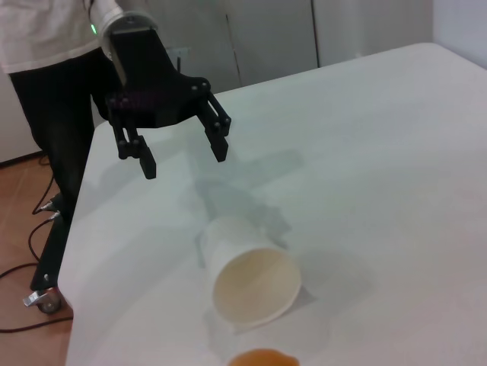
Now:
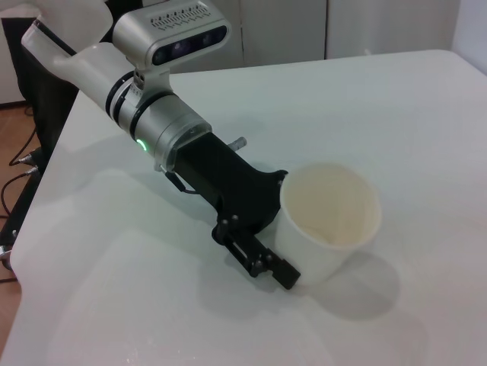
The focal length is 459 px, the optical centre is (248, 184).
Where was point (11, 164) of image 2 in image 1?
[34, 212]
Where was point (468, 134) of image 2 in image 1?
[459, 116]
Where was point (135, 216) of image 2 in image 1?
[163, 234]
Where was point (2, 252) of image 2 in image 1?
[37, 297]
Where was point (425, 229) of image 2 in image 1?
[430, 207]
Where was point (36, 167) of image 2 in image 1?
[58, 212]
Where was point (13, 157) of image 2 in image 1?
[35, 206]
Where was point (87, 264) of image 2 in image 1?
[127, 282]
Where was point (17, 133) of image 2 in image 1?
[35, 183]
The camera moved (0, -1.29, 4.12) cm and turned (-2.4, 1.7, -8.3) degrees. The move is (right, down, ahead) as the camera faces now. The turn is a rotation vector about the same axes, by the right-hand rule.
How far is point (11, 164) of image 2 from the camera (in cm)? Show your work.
In image 1: (34, 212)
Lens distortion: small
Corrected for the turn = (34, 212) rotated by (2.4, -1.7, 8.3) degrees = (17, 160)
Parallax in x = 17 - 11 = 6 px, too small to triangulate
Depth by eye ≈ 183.0 cm
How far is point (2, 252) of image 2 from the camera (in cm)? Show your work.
In image 1: (37, 297)
Lens distortion: small
Corrected for the turn = (37, 297) rotated by (2.4, -1.7, 8.3) degrees = (9, 246)
Parallax in x = 9 - 2 = 7 px, too small to triangulate
Depth by eye ≈ 138.4 cm
